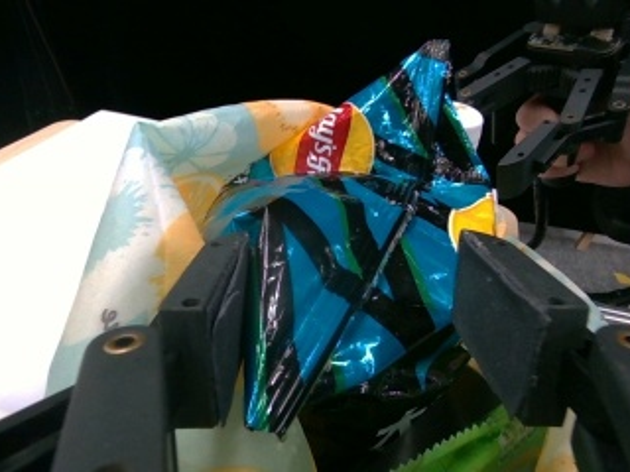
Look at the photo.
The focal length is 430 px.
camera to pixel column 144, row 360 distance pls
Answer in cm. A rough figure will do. 6 centimetres
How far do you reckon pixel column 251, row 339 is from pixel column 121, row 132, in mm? 495 millimetres
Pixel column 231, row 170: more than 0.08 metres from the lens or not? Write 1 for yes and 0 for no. 1
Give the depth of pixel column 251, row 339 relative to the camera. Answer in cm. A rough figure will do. 9 centimetres
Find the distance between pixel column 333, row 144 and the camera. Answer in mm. 159 millimetres
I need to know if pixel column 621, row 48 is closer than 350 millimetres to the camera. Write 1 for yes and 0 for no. 1
